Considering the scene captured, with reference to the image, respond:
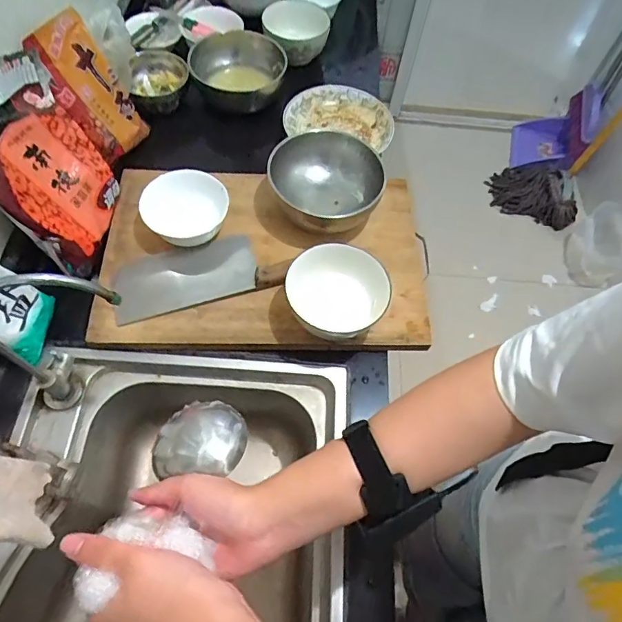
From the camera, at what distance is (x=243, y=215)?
725 millimetres

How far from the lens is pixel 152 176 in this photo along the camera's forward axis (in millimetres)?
736

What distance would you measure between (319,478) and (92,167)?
575 mm

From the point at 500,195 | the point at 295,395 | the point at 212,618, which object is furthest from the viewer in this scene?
the point at 500,195

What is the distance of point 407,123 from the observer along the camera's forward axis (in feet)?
7.338

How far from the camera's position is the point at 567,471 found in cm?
39.2

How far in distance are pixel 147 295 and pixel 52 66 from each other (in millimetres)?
372

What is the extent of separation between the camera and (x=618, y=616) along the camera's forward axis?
248 mm

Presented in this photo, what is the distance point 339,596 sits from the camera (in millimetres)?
494

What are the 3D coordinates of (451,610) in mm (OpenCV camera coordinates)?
(210, 448, 678)

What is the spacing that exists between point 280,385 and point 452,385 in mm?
316

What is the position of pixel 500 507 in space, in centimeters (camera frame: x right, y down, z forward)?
(19.0, 19.6, 45.4)

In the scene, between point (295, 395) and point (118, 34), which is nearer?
point (295, 395)

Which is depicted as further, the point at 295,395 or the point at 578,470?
the point at 295,395

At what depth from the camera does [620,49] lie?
139.9cm

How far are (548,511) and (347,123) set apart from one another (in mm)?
731

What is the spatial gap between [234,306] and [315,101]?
0.487 meters

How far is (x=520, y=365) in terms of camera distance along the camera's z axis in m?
0.317

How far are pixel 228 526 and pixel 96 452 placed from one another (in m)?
0.449

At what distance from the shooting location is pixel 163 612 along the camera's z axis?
0.275 meters

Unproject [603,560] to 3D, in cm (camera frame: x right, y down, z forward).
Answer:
(17.0, 14.5, 26.5)

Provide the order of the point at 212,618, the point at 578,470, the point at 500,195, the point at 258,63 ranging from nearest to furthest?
the point at 212,618
the point at 578,470
the point at 258,63
the point at 500,195

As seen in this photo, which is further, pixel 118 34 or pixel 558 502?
pixel 118 34
